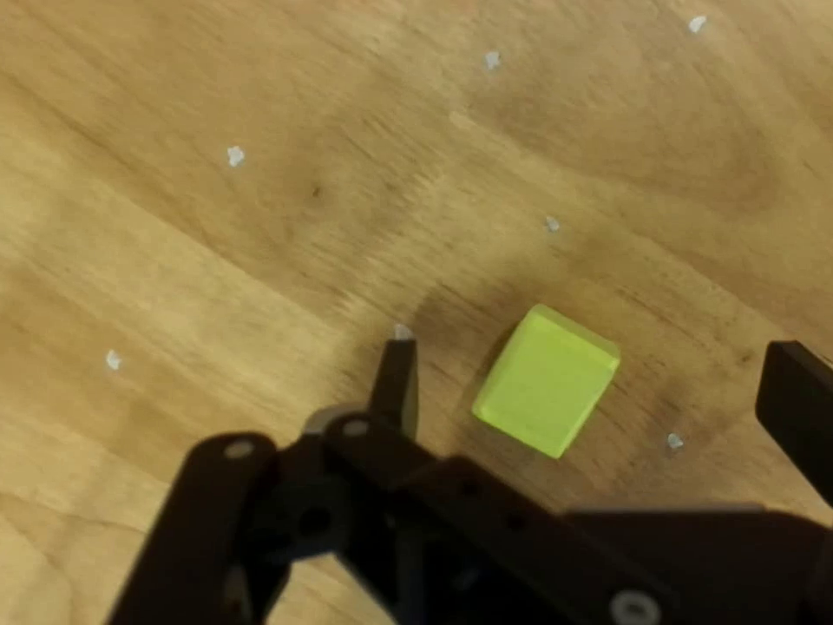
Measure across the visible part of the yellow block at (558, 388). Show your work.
Actual size ~ 3.1 cm
Edges: (499, 354), (594, 409)
Apparent size = sqrt((594 - 499)**2 + (409 - 354)**2) = 110 px
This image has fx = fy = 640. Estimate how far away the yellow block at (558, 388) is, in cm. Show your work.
Depth = focal length * actual size / apparent size = 640 * 3.1 / 110 = 18.0 cm
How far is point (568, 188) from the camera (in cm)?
19.0
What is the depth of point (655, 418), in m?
0.203
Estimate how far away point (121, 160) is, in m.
0.192
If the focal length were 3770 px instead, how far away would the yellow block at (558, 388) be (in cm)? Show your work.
Depth = focal length * actual size / apparent size = 3770 * 3.1 / 110 = 106.2 cm
